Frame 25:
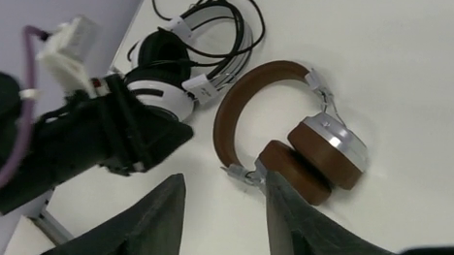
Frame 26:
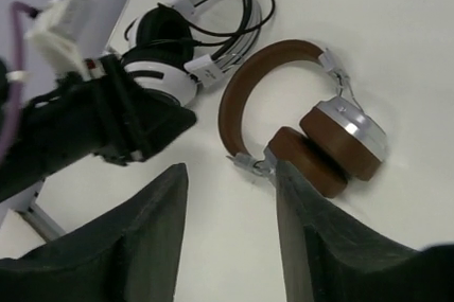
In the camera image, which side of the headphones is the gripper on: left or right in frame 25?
left
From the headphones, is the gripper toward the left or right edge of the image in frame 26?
left
